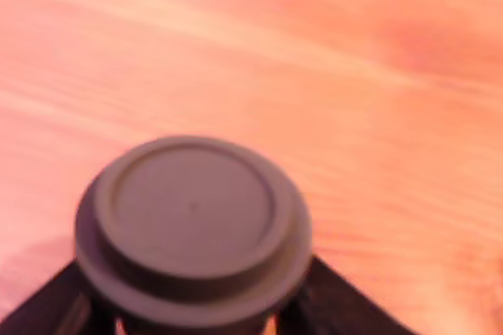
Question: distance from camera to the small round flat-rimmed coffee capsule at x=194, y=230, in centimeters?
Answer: ~10.6 centimeters

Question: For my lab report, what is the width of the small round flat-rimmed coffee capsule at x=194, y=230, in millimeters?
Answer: ~36 millimeters

